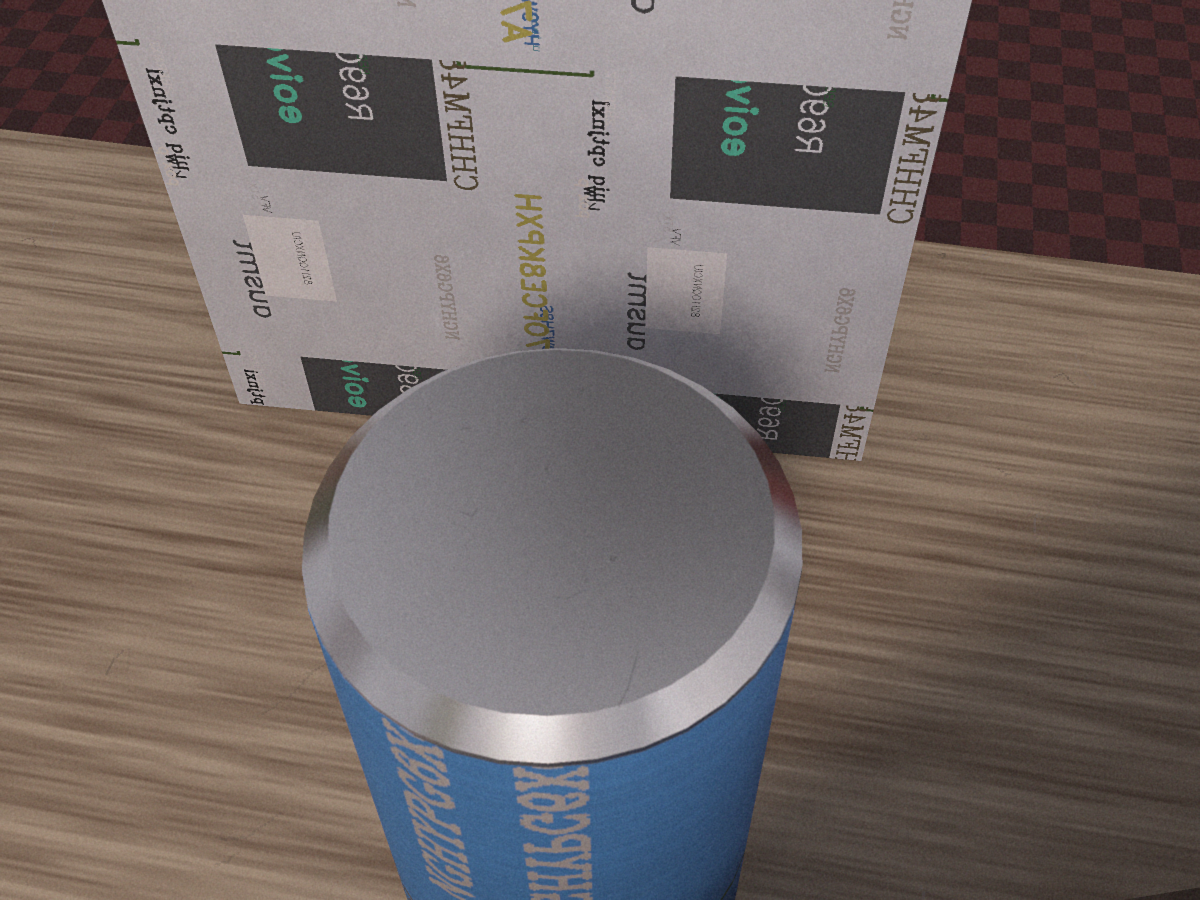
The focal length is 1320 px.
Query: Which has more distance from the camera: the point at (x=1026, y=164) or the can seen at (x=557, y=626)? Reply in plain English.
Result: The point at (x=1026, y=164) sits farther back.
Query: Of the point at (x=767, y=529) and the point at (x=666, y=159), which one is farther from the camera? Reply in plain English.
Result: It's the point at (x=666, y=159).
Query: The point at (x=714, y=191) — depth? Reply in plain English.
Result: Roughly 27.1 cm.
Query: Seen from the camera, which is farther off, the point at (x=482, y=29) or the point at (x=198, y=688)? Reply in plain English.
Result: Probably the point at (x=198, y=688).
Query: Looking at this photo, what's the depth of the point at (x=257, y=9)? Reply in plain English.
Result: 25.0 cm from the camera.
Query: Judging from the image, how far is the point at (x=666, y=159) from the can seen at (x=557, y=626)? Reply in plain English.
Result: Somewhere around 13.2 cm.
